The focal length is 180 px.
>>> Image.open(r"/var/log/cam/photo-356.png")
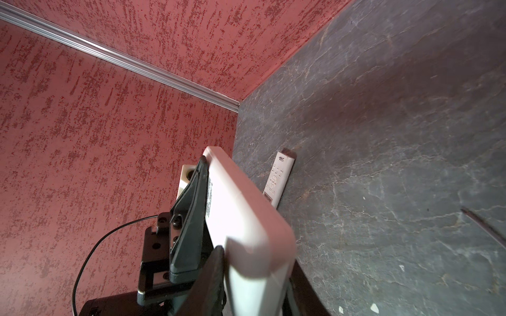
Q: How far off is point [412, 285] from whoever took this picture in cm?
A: Approx. 19.0 centimetres
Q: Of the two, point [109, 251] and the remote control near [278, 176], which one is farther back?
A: Point [109, 251]
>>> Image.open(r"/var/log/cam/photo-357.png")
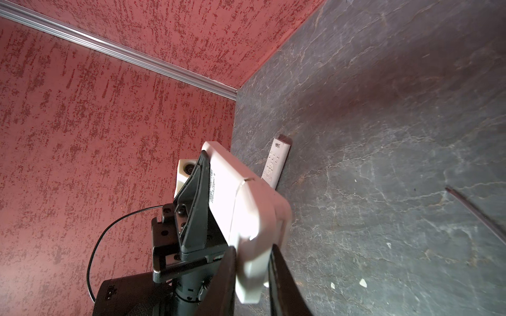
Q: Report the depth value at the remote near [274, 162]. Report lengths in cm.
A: Approx. 40.9 centimetres
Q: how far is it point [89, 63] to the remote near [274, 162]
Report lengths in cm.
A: Approx. 66.7 centimetres
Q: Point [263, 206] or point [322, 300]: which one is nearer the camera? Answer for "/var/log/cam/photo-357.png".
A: Point [263, 206]
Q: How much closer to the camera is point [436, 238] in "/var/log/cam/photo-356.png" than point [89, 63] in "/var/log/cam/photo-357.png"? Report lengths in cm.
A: 39.4 centimetres
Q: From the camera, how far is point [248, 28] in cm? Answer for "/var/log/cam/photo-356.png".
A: Approx. 46.1 centimetres
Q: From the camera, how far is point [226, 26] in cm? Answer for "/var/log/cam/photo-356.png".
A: Approx. 46.2 centimetres
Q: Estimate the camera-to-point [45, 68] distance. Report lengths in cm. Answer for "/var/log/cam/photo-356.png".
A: Approx. 52.0 centimetres
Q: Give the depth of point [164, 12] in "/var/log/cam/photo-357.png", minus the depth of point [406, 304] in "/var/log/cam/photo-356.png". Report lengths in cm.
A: 27.5 centimetres
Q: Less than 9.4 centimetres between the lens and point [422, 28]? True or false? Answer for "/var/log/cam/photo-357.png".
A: False
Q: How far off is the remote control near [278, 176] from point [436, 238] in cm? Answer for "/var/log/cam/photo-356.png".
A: Approx. 25.6 centimetres
